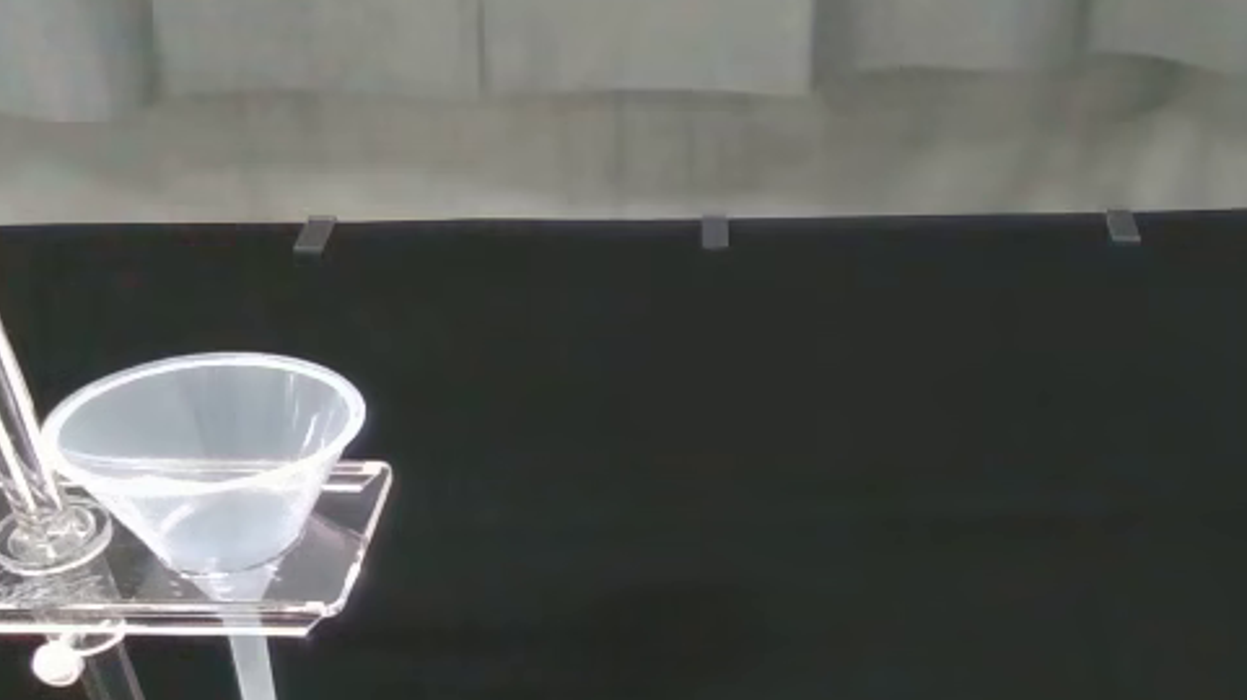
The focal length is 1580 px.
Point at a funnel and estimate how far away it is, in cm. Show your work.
Location: (208, 449)
Edge pixels: (107, 376), (311, 509)
Apparent size = sqrt((311 - 107)^2 + (509 - 376)^2) = 244 px
Actual size ≈ 7.7 cm
Distance = focal length * actual size / apparent size = 1580 * 7.7 / 244 = 49.9 cm
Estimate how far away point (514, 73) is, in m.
1.058
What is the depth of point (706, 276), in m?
0.996
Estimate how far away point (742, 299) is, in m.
0.974
